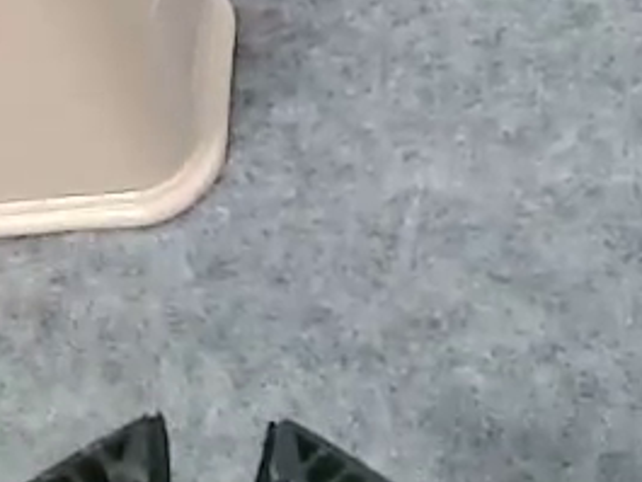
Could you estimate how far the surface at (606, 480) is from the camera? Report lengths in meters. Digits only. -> 0.185
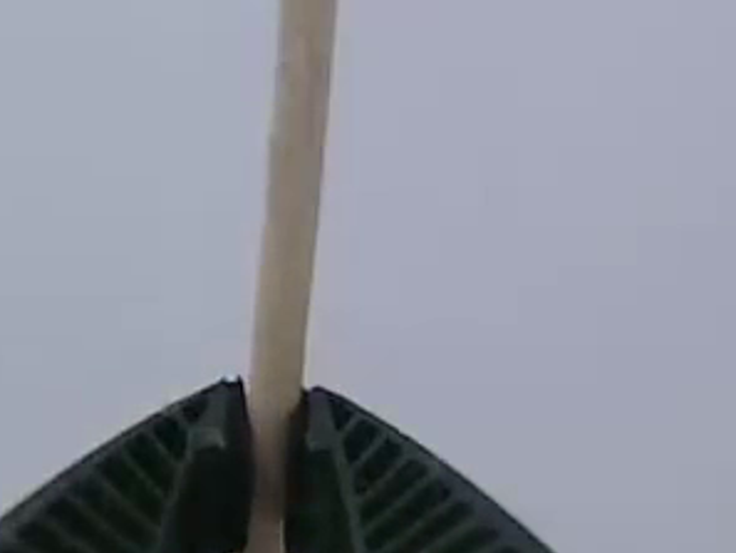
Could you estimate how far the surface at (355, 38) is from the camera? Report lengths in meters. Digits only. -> 0.383
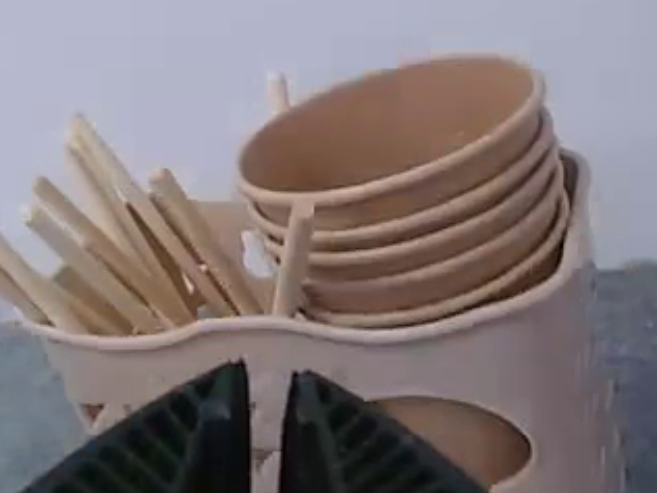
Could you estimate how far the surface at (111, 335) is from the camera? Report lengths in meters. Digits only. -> 0.277
